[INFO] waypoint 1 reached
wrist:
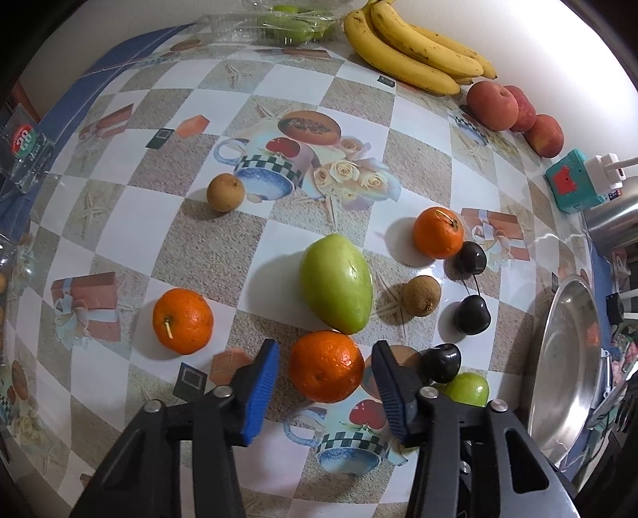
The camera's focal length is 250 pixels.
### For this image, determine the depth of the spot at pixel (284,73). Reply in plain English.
Along the camera's viewing axis, the spot at pixel (284,73) is 18.0 cm out.

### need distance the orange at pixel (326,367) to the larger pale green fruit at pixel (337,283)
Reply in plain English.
The estimated distance from the larger pale green fruit at pixel (337,283) to the orange at pixel (326,367) is 4.0 cm.

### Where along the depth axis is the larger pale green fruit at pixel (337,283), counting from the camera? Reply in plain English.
Looking through the camera, the larger pale green fruit at pixel (337,283) is about 11.6 cm away.

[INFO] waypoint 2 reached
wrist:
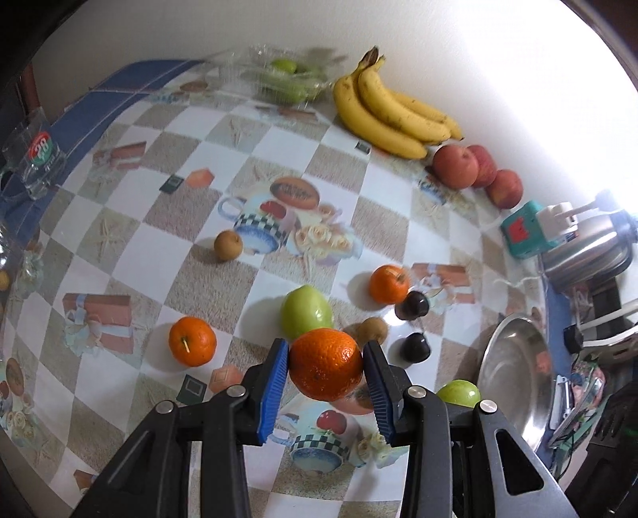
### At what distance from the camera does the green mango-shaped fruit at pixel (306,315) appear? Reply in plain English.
Relative to the camera, the green mango-shaped fruit at pixel (306,315) sits at a depth of 16.6 cm.

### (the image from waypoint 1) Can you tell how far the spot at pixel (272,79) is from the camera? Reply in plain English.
The depth of the spot at pixel (272,79) is 17.7 cm.

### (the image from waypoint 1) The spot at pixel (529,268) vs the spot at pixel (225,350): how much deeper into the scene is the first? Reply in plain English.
The additional distance from the camera to the spot at pixel (529,268), beyond the spot at pixel (225,350), is 5.1 cm.

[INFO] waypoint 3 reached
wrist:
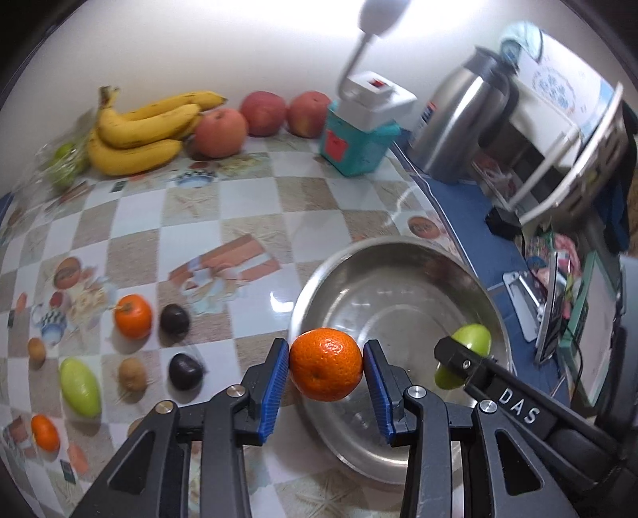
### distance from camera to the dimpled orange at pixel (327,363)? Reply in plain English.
In this image, the depth of the dimpled orange at pixel (327,363) is roughly 10.5 cm.

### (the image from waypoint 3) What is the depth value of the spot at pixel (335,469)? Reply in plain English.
The depth at the spot at pixel (335,469) is 14.9 cm.

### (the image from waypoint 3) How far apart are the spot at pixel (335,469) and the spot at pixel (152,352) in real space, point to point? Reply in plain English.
The spot at pixel (335,469) and the spot at pixel (152,352) are 17.2 cm apart.

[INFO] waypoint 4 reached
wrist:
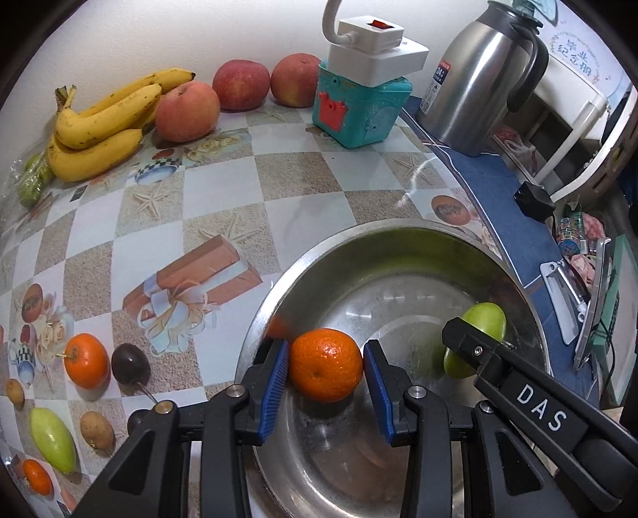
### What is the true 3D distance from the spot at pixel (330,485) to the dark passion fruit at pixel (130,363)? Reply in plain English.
The distance from the spot at pixel (330,485) to the dark passion fruit at pixel (130,363) is 13.7 cm.

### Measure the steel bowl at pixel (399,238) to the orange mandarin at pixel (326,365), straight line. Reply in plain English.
In the real scene, the steel bowl at pixel (399,238) and the orange mandarin at pixel (326,365) are separated by 9.5 cm, point to point.

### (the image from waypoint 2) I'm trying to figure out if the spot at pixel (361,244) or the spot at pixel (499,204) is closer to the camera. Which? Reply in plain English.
Between the spot at pixel (361,244) and the spot at pixel (499,204), the one more in the foreground is the spot at pixel (361,244).

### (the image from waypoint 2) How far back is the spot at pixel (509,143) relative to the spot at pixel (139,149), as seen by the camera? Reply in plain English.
The additional distance from the camera to the spot at pixel (509,143), beyond the spot at pixel (139,149), is 11.0 cm.

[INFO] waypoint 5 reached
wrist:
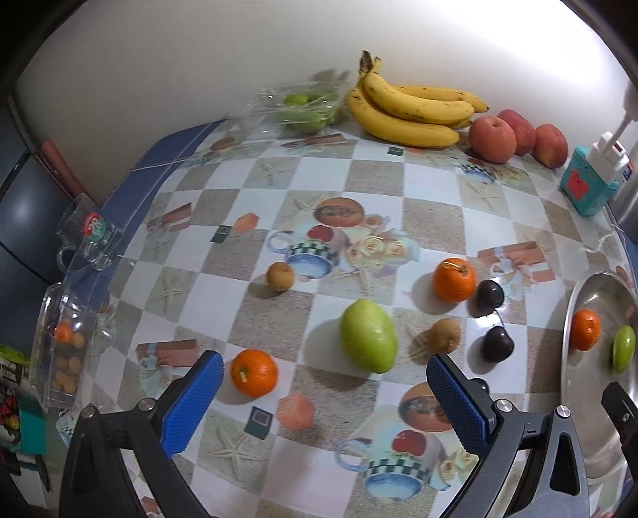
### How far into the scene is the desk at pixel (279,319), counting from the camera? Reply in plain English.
The distance from the camera to the desk at pixel (279,319) is 20.1 cm.

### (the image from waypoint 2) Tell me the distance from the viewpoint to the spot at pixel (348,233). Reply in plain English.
Measured from the camera, the spot at pixel (348,233) is 23.9 cm away.

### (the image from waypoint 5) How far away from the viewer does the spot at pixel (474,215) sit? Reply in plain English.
The range from the camera to the spot at pixel (474,215) is 21.6 cm.

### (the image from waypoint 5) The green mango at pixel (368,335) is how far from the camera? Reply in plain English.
In camera coordinates, the green mango at pixel (368,335) has a depth of 15.0 cm.

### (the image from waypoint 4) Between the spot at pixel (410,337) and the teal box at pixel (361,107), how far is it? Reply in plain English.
Taking depth into account, the teal box at pixel (361,107) and the spot at pixel (410,337) are 19.7 cm apart.

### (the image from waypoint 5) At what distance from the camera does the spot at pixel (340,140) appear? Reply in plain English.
Along the camera's viewing axis, the spot at pixel (340,140) is 30.6 cm out.

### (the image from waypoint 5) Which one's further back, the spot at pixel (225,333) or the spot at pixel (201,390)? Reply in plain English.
Measured from the camera, the farther of the spot at pixel (225,333) and the spot at pixel (201,390) is the spot at pixel (225,333).

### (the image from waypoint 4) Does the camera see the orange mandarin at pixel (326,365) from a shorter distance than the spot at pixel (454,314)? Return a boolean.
true

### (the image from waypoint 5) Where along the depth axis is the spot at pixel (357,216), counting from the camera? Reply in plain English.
The spot at pixel (357,216) is at a depth of 23.7 cm.

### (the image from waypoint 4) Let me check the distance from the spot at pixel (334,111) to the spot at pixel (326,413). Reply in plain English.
In the real scene, the spot at pixel (334,111) and the spot at pixel (326,413) are separated by 25.5 cm, point to point.

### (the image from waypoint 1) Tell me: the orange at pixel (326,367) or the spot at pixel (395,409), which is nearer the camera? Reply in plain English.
In the comparison between the orange at pixel (326,367) and the spot at pixel (395,409), the closer to the camera is the spot at pixel (395,409).

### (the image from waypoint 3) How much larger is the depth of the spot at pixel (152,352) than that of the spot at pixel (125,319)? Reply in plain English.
The difference in camera distance, the spot at pixel (152,352) minus the spot at pixel (125,319), is 2.1 cm.

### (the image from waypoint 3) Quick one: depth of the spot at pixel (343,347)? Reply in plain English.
Along the camera's viewing axis, the spot at pixel (343,347) is 11.0 cm out.

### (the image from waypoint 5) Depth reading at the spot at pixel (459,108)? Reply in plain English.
The camera sees the spot at pixel (459,108) at a depth of 22.7 cm.

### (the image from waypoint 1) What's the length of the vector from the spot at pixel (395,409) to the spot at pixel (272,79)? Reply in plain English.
Straight-line distance, the spot at pixel (395,409) to the spot at pixel (272,79): 27.4 cm.

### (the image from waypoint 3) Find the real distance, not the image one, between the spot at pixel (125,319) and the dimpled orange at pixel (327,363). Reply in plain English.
The dimpled orange at pixel (327,363) lies at a distance from the spot at pixel (125,319) of about 15.2 cm.

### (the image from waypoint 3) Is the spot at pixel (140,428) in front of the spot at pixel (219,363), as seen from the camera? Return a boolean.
true

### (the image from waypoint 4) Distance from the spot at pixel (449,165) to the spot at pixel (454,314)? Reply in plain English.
The direct distance between the spot at pixel (454,314) and the spot at pixel (449,165) works out to 20.1 cm.

